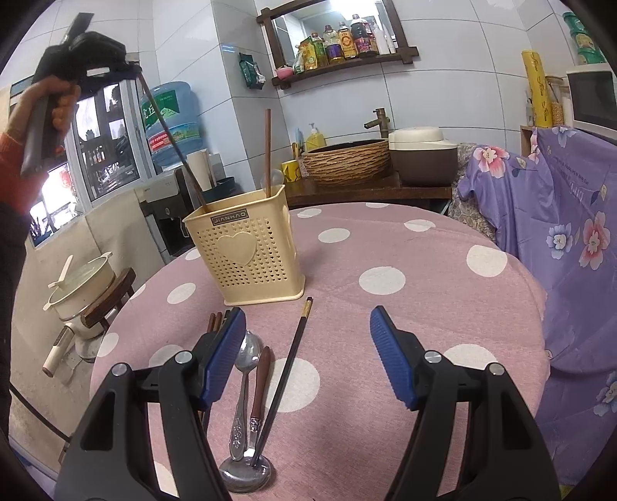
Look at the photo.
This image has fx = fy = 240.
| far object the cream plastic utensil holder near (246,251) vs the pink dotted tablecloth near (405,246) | The pink dotted tablecloth |
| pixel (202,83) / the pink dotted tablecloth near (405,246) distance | 113.0 centimeters |
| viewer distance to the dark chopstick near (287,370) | 23.3 centimeters |
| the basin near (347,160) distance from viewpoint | 79.0 centimeters |
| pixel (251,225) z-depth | 29.3 centimeters |
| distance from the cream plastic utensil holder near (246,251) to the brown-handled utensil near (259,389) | 17.8 centimeters |
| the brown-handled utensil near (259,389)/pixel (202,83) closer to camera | The brown-handled utensil near (259,389) |
